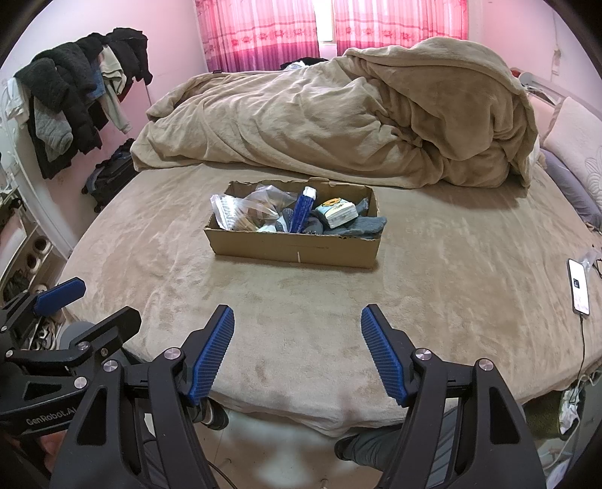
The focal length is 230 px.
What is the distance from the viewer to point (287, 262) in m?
0.36

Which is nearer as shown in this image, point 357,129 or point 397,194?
point 357,129

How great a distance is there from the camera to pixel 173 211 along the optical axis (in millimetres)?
476

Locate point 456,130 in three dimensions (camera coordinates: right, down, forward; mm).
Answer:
(317, -231, 336)

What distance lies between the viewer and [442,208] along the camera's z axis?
0.42 meters

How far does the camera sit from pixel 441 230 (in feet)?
1.25

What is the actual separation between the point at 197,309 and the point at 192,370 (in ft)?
0.91

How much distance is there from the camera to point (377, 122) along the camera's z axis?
1.413ft

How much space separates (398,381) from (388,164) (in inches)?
19.30

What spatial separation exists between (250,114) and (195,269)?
392mm

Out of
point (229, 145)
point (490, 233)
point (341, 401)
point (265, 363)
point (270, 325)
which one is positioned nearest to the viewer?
point (341, 401)

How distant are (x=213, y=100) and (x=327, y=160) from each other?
40.7cm

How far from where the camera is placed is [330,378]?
252 millimetres

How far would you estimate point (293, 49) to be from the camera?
189.5cm

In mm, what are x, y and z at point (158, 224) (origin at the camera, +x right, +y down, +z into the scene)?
(-307, -49, 449)

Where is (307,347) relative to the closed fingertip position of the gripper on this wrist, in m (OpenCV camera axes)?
(0.012, 0.091, 0.148)

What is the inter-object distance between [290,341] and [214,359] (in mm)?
215

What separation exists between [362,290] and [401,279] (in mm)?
65

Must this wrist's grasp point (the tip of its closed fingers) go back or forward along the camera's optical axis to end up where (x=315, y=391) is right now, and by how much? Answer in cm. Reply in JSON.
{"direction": "forward", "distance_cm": 11.7}

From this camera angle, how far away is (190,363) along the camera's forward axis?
0.07 meters

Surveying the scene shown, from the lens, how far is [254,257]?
0.36 meters

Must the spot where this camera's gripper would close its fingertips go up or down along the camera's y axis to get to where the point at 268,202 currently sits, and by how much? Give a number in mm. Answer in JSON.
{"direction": "up", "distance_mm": 103}

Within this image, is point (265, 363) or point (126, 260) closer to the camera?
point (265, 363)

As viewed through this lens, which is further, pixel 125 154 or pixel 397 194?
pixel 125 154

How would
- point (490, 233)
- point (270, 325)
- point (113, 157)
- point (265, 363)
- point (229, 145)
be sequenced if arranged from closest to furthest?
point (265, 363)
point (270, 325)
point (490, 233)
point (229, 145)
point (113, 157)

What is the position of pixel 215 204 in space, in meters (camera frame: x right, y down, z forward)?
(-0.125, -0.064, 0.337)

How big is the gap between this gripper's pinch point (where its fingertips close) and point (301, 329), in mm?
177
